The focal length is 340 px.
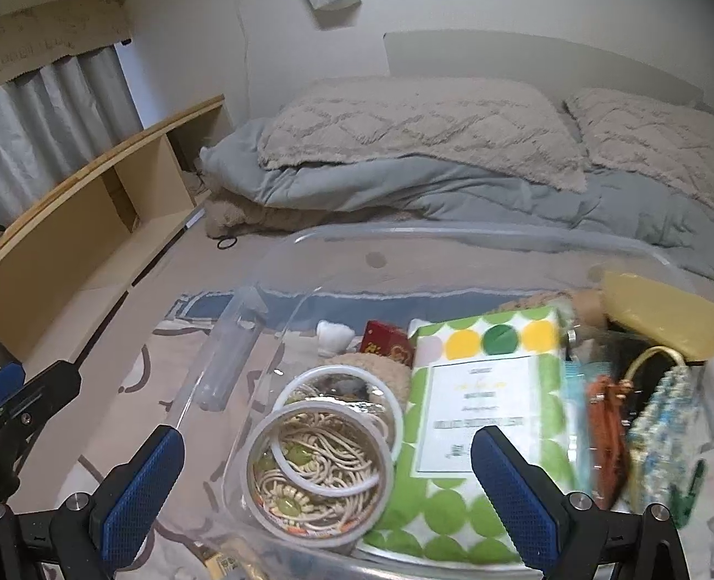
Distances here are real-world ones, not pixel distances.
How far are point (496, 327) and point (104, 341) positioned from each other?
0.683 meters

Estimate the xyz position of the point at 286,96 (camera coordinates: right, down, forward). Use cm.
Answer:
(-21.2, -63.8, 96.1)

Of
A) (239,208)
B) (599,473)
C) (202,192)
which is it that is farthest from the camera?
(202,192)

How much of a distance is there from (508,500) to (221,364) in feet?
0.645

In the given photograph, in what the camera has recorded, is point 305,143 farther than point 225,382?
Yes

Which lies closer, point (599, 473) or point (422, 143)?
point (599, 473)

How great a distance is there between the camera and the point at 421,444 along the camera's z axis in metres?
0.178

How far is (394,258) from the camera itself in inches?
11.82

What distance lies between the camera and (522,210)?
56.2 cm

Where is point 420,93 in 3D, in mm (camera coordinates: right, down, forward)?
(149, -443, 662)

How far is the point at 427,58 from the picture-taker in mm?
811

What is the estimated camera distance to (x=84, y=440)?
0.360 metres

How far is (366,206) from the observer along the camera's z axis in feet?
2.137

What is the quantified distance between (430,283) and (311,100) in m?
0.605

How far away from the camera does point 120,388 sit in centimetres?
41.2

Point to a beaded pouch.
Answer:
(662,426)

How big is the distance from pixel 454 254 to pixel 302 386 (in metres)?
0.168

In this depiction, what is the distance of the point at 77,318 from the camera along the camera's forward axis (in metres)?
0.582
